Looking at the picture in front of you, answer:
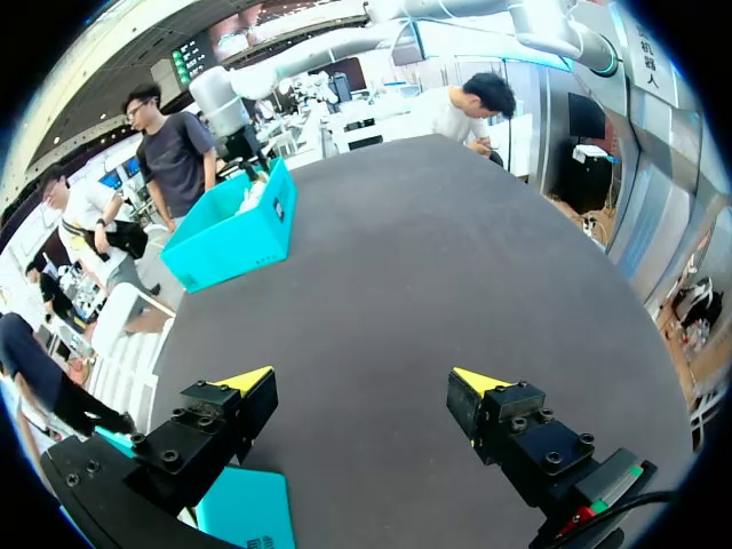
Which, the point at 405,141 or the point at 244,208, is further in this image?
the point at 405,141

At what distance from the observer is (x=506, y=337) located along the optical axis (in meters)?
0.278

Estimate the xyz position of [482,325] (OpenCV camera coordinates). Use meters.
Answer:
(0.163, 0.062, 0.301)

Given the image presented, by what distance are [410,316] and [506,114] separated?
3.570 ft

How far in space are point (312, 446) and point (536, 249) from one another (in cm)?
47.7

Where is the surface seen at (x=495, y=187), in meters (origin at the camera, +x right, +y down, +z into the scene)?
(0.340, -0.240, 0.525)

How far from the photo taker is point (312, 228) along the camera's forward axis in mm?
561

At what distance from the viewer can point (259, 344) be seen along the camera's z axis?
1.190 ft

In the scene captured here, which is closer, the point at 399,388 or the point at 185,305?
the point at 399,388

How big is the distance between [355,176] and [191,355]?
0.668m

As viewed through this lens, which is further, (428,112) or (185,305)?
(428,112)

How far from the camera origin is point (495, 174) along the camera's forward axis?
57.1cm

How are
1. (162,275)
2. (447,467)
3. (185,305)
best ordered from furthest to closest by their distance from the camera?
(162,275) > (185,305) > (447,467)

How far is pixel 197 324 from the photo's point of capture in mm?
431

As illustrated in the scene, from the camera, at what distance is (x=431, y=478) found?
0.188m

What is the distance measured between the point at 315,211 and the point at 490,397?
24.44 inches

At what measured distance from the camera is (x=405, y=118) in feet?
3.921

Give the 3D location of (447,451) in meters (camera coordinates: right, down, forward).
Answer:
(0.092, 0.189, 0.206)

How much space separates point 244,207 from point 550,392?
717 mm

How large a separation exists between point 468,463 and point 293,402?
0.764 ft

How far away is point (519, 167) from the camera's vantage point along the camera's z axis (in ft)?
5.181

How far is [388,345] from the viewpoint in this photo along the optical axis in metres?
0.317

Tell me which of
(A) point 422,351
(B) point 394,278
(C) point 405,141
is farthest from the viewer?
(C) point 405,141
